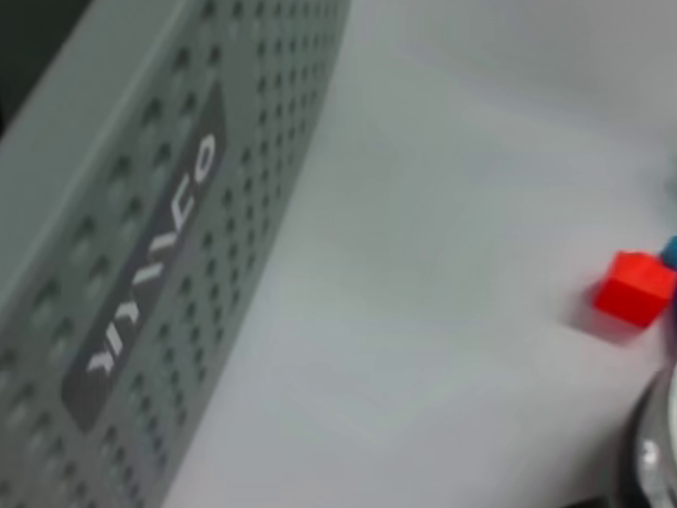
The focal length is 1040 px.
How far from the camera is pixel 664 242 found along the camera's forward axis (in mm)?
292

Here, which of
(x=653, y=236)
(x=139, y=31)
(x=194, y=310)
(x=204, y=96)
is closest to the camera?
(x=139, y=31)

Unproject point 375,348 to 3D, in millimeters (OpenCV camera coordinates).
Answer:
(9, 24, 270)

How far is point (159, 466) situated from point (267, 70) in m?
0.087

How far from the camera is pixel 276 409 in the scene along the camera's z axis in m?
0.260

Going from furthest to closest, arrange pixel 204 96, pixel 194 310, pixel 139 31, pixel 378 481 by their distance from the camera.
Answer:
pixel 378 481 → pixel 194 310 → pixel 204 96 → pixel 139 31

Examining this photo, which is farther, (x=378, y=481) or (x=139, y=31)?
(x=378, y=481)

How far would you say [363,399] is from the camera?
0.263 m

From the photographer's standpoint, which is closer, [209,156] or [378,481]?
[209,156]

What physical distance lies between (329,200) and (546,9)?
10.0cm

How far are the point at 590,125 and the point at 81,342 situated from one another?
20.2 cm

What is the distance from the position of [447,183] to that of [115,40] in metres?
0.184

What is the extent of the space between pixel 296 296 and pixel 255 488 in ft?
0.172

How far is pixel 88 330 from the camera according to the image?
5.85 inches

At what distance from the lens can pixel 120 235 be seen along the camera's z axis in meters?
0.149

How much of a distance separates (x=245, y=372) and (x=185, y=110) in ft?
0.382

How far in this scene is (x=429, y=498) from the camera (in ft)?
0.826

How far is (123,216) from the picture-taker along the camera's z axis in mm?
147

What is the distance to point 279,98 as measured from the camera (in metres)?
0.226

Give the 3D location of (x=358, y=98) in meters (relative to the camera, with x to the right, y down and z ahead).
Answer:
(0.006, -0.046, 0.309)

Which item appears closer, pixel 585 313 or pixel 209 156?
pixel 209 156

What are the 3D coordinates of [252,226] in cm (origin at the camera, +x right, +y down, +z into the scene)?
(-2.0, -0.6, 23.8)

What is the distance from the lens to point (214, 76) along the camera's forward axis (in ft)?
0.551
